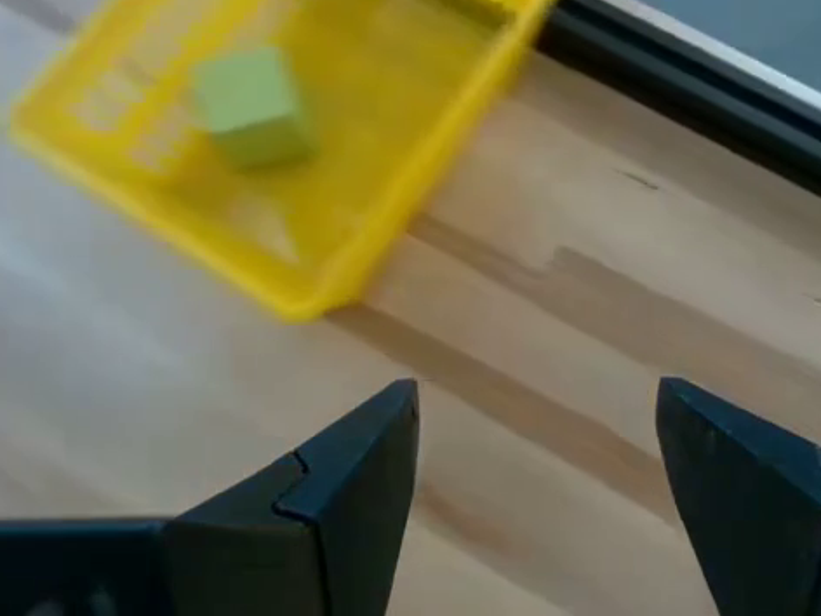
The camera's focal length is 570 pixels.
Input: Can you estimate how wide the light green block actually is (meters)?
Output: Measured across, the light green block comes to 0.035 metres.
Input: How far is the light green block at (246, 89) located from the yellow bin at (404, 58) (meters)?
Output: The 3D distance between the light green block at (246, 89) and the yellow bin at (404, 58) comes to 0.066 metres.
